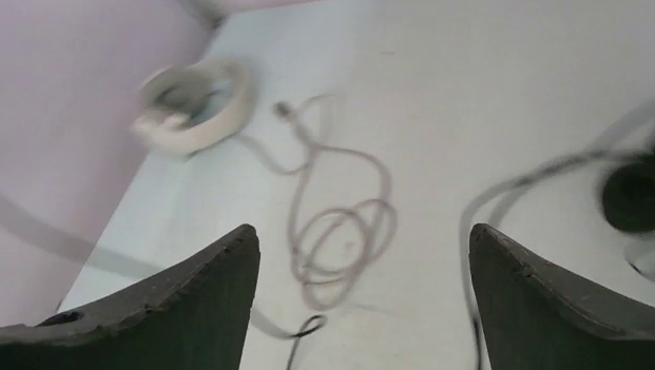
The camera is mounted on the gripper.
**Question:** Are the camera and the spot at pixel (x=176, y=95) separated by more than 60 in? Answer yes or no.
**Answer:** No.

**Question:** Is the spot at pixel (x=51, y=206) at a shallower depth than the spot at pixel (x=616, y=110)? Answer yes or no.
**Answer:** No.

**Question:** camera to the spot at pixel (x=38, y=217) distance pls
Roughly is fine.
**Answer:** Roughly 32 in.

